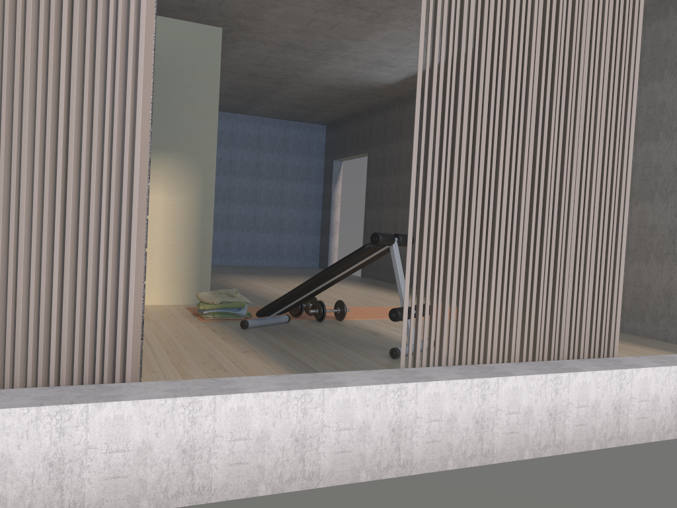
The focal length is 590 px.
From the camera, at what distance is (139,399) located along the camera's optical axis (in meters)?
1.58

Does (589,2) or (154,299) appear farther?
(154,299)

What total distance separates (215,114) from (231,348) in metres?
2.60

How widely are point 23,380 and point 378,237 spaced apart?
2.28m

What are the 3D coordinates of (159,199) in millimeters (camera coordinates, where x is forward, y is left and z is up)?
(5166, 1576, 481)

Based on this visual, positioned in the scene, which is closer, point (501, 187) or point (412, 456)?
point (412, 456)

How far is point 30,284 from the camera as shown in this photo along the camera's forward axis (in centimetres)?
167

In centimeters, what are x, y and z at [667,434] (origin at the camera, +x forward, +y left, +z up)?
(244, -137, -75)

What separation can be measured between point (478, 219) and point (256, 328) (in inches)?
95.8

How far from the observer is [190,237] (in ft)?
17.4

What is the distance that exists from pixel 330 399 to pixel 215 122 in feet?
13.2

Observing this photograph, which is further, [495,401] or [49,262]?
[495,401]

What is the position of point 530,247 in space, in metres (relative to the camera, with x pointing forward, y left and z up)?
(2.36, -0.77, 0.03)

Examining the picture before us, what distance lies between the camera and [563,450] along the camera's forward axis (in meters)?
2.21

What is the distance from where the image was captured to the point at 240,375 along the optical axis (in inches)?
115

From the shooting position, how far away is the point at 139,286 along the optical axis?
5.87 feet

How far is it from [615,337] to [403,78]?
5.70 meters

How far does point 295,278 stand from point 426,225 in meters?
6.71

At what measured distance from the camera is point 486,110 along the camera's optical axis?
7.31ft

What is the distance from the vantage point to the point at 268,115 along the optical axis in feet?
35.0

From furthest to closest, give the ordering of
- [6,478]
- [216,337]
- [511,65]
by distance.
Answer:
[216,337], [511,65], [6,478]

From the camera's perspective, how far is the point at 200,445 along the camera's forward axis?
1652mm

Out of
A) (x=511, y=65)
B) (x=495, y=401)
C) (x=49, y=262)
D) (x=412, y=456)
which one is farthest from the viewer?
(x=511, y=65)
